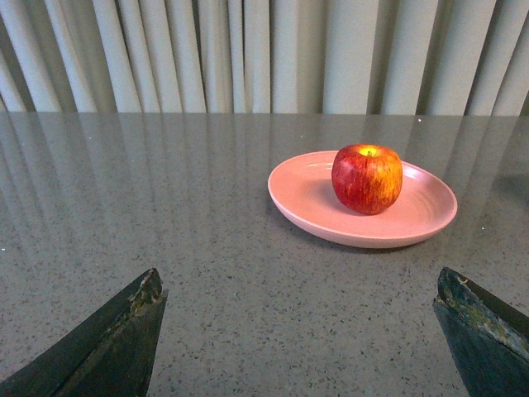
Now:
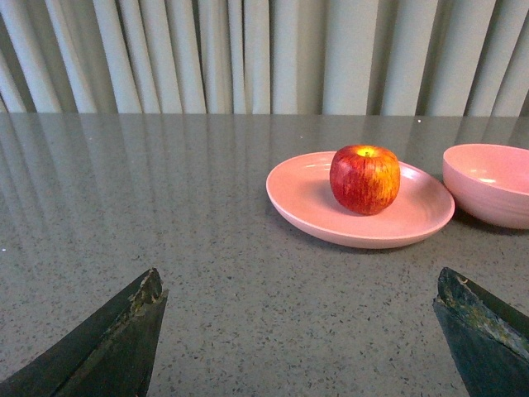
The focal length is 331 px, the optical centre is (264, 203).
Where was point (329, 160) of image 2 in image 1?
[331, 159]
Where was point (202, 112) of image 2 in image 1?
[202, 111]
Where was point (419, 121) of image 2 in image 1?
[419, 120]
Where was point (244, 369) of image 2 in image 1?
[244, 369]
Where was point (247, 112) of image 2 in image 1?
[247, 111]
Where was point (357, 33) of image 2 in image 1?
[357, 32]
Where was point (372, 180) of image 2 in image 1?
[374, 180]
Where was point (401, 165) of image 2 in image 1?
[403, 165]
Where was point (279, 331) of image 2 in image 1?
[280, 331]
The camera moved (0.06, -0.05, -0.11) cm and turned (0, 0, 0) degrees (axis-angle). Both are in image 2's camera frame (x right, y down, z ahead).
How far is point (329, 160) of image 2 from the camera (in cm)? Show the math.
Same point in image 1: (331, 159)
Lens distortion: small
Without the rotation = (331, 159) rotated by (0, 0, 0) degrees = (331, 159)
Shift in x = 331 − 329 = 2 px, too small to triangulate
Depth by eye ≈ 43.3 cm
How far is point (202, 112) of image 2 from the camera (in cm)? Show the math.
Same point in image 1: (202, 111)
Lens distortion: small
Without the rotation = (202, 111) rotated by (0, 0, 0) degrees = (202, 111)
Shift in y = 111 − 112 = -1 px, too small to triangulate
Depth by eye ≈ 72.0 cm
